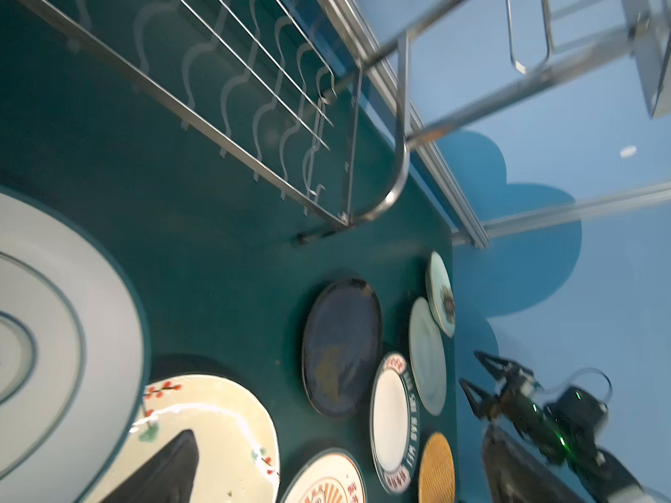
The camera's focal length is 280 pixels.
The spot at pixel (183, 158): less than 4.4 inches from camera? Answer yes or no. no
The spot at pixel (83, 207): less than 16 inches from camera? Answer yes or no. yes
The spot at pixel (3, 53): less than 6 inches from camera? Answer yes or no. no
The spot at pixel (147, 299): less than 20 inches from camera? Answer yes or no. yes
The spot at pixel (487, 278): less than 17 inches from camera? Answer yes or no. no
